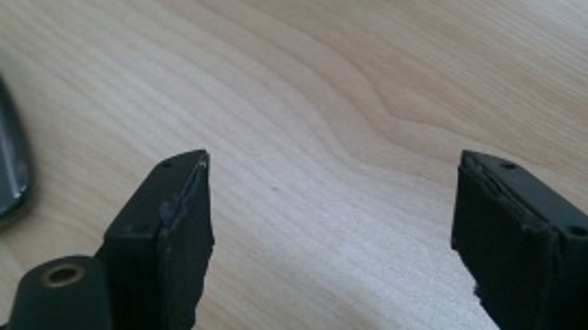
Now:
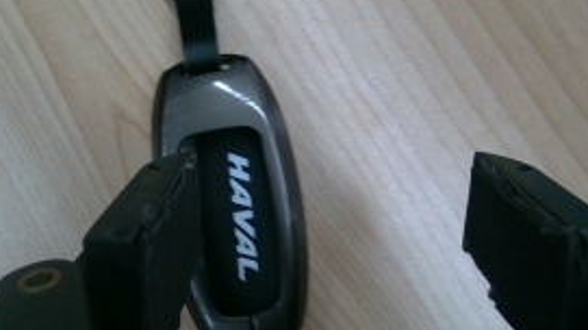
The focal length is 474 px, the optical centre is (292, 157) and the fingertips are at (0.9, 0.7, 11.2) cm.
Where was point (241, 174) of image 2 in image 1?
out of view
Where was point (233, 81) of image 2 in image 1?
out of view
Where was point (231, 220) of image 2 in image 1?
out of view
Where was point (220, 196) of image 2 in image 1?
out of view
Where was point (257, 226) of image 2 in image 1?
out of view
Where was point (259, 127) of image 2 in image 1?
out of view
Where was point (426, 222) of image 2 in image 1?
[133, 100]
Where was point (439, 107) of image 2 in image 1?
[123, 26]
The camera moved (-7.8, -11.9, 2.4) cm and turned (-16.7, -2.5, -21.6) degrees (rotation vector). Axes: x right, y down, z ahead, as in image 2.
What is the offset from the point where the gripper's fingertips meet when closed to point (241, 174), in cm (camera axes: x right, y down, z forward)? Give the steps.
Same point in image 1: out of view, so can't triangulate
Estimated depth ~ 13.6 cm
Right of the camera = (x - centre x) * depth / focal length = (241 - 292) * 13.6 / 474 = -1.5 cm
Down from the camera = (y - centre y) * depth / focal length = (174 - 157) * 13.6 / 474 = 0.5 cm
Offset = (right, down, depth) - fingertips = (-1.5, 0.5, 13.6) - (0.9, 0.7, 11.2) = (-2.4, -0.2, 2.4) cm
Between the fingers? no
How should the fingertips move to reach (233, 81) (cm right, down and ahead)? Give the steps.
Same point in image 1: out of view, so can't triangulate
Estimated depth ~ 13.8 cm
Right of the camera = (x - centre x) * depth / focal length = (233 - 292) * 13.8 / 474 = -1.7 cm
Down from the camera = (y - centre y) * depth / focal length = (81 - 157) * 13.8 / 474 = -2.2 cm
Offset = (right, down, depth) - fingertips = (-1.7, -2.2, 13.8) - (0.9, 0.7, 11.2) = (-2.6, -2.9, 2.6) cm
Between the fingers? no
